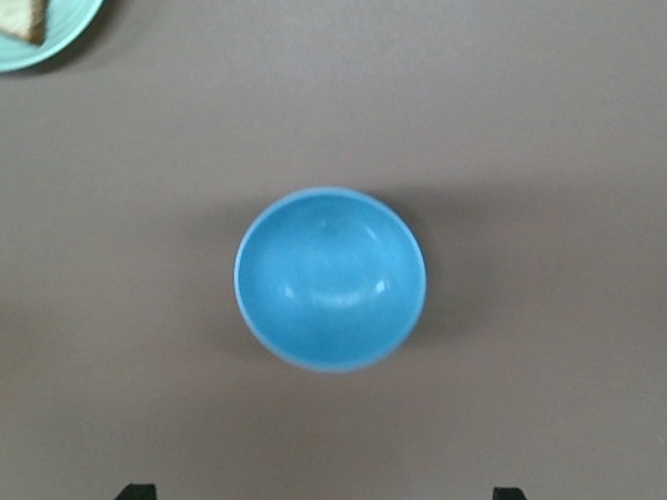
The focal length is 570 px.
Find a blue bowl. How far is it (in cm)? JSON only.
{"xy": [331, 272], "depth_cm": 43.5}
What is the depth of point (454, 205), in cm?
43.5
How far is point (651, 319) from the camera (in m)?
0.465
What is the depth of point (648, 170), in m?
0.427
